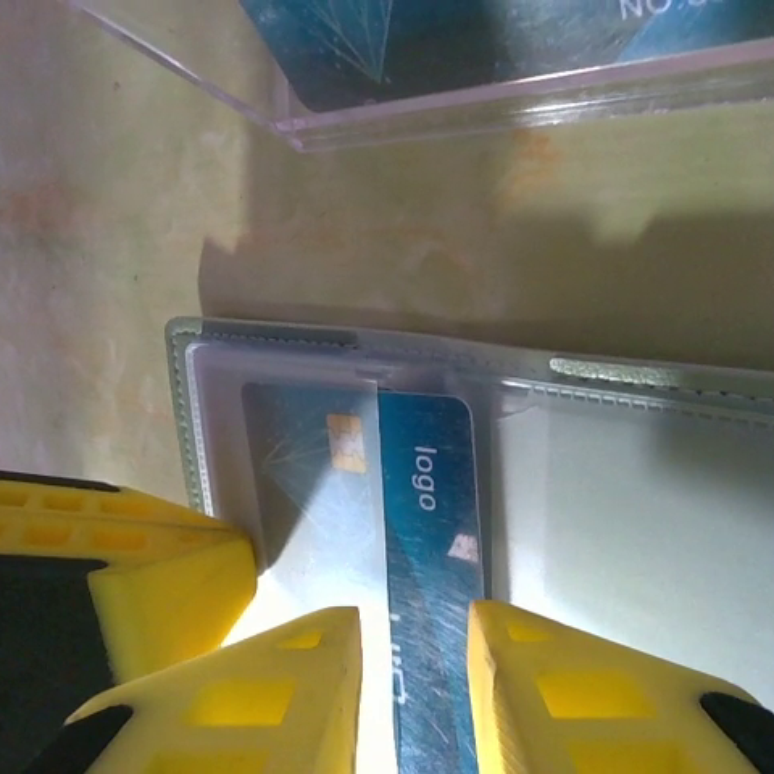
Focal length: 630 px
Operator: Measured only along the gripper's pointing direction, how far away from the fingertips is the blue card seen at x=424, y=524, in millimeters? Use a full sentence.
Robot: Ignoring sideways offset, the blue card seen at x=424, y=524 is ahead of the fingertips along the tool axis by 21 mm.
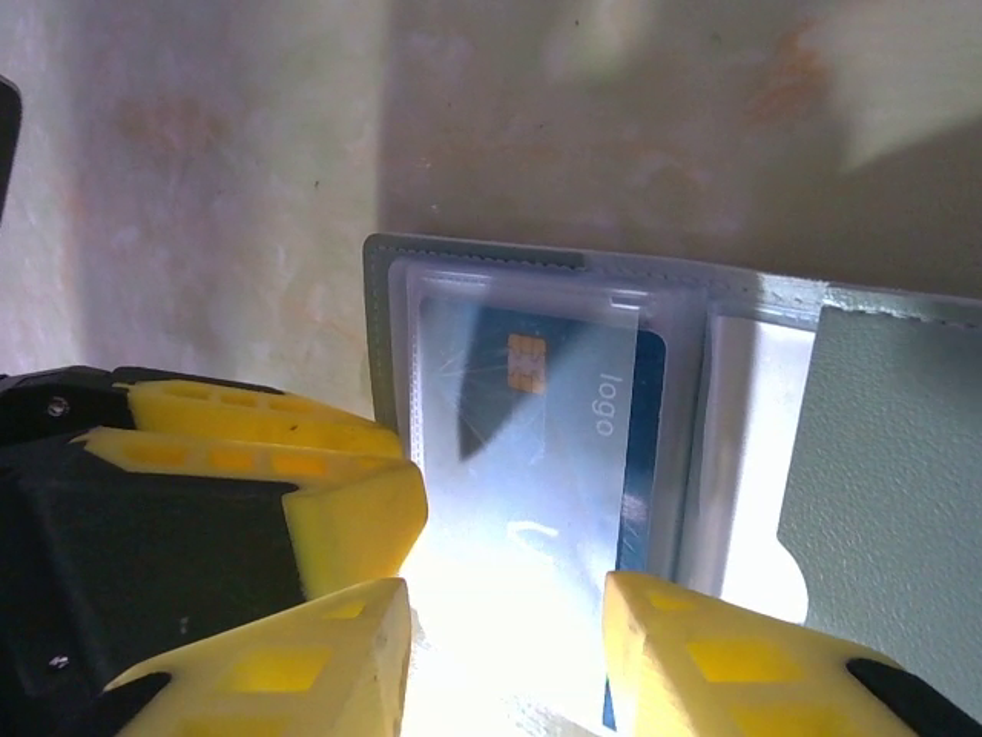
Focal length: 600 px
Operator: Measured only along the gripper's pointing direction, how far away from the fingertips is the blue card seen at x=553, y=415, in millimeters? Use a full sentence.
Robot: Ignoring sideways offset, the blue card seen at x=553, y=415 is ahead of the fingertips along the tool axis by 33 mm.
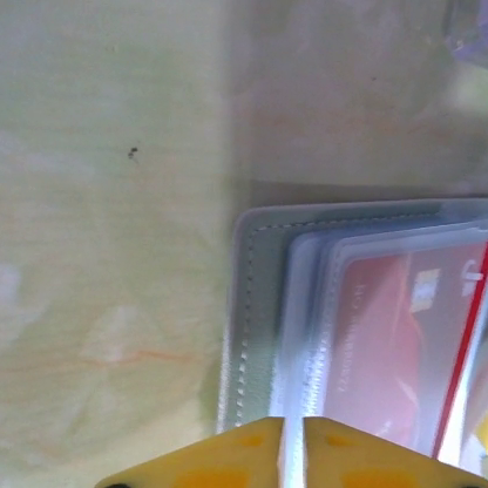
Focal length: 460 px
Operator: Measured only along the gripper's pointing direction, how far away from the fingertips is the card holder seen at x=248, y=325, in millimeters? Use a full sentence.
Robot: Ignoring sideways offset, the card holder seen at x=248, y=325 is ahead of the fingertips along the tool axis by 8 mm.
